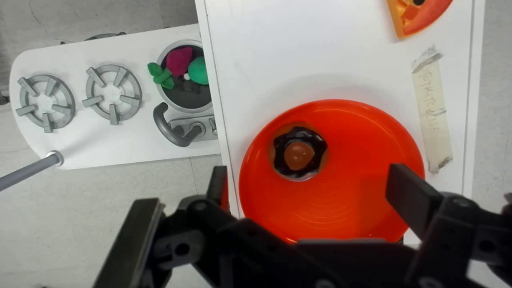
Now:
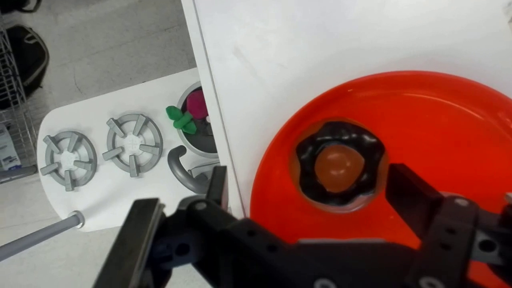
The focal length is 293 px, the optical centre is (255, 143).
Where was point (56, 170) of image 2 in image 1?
[32, 112]
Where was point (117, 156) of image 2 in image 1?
[97, 103]
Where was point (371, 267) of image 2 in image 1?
on the gripper
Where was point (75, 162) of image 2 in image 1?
[53, 106]
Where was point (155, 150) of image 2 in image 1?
[136, 102]
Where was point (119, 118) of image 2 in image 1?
[98, 67]
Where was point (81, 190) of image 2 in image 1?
[59, 131]
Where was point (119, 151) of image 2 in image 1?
[99, 99]
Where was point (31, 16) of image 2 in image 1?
out of view
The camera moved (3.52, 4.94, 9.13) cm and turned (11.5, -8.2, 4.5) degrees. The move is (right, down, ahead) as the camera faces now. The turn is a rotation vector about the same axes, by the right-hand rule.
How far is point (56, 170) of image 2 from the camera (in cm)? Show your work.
Same point in image 1: (32, 112)
Lens distortion: small
With the camera's turn undone = (32, 112) rotated by (-11.5, 8.2, -4.5) degrees = (92, 186)
Disparity in x = 92 - 56 = 36 px
Pixels from centre = 92 - 255 = -163 px
Depth = (focal length × move right - pixels from centre × move ahead) / disparity = (293 × 3.52 - (-163) × 9.13) / 36 = (1031.36 - (-1488.19)) / 36 = 2519.55 / 36 = 70.0 cm
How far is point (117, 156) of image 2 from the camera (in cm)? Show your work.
Same point in image 1: (97, 103)
Lens distortion: small
With the camera's turn undone = (97, 103) rotated by (-11.5, 8.2, -4.5) degrees = (148, 173)
Disparity in x = 148 - 117 = 31 px
Pixels from centre = 148 - 255 = -107 px
Depth = (focal length × move right - pixels from centre × move ahead) / disparity = (293 × 3.52 - (-107) × 9.13) / 31 = (1031.36 - (-976.91)) / 31 = 2008.27 / 31 = 64.8 cm
